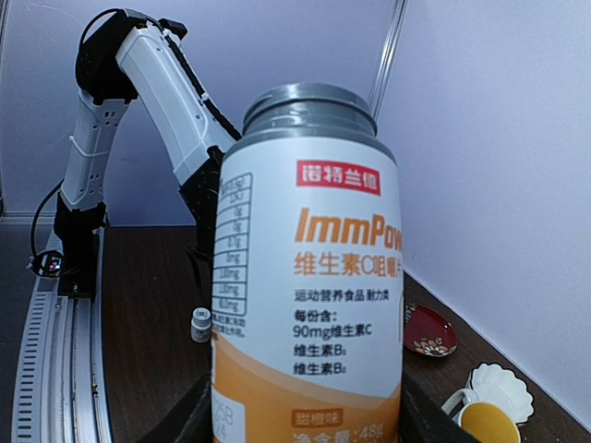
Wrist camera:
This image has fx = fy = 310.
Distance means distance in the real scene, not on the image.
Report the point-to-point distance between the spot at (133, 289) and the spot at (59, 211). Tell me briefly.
About 18.5 centimetres apart.
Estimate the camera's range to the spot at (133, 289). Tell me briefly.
Roughly 48.5 centimetres from the viewpoint.
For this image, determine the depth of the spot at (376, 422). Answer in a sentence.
The camera is 6.0 centimetres from the spot at (376, 422).
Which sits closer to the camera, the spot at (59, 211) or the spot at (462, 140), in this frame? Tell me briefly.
The spot at (59, 211).
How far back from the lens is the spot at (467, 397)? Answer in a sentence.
It's 29.8 centimetres away.
